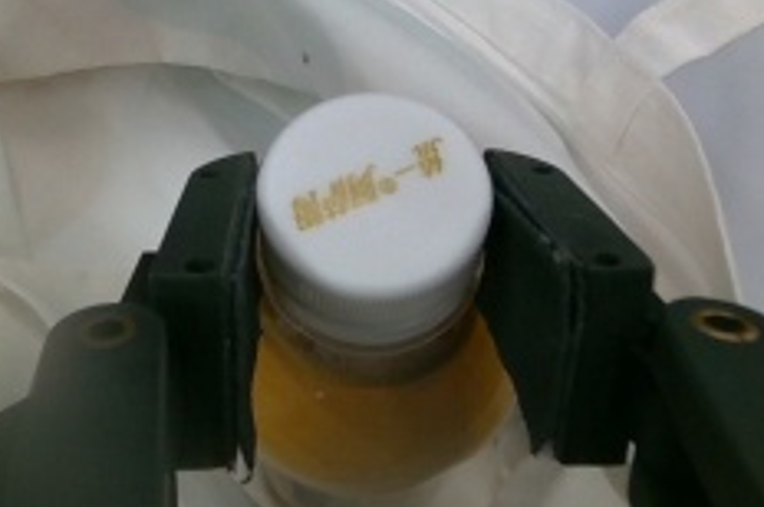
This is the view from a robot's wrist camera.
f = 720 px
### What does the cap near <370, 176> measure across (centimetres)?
2.8 cm

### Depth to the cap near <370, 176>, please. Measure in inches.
3.7 in

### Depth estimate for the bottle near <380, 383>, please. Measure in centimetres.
10.2 cm

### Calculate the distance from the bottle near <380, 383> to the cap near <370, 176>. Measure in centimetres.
3.1 cm

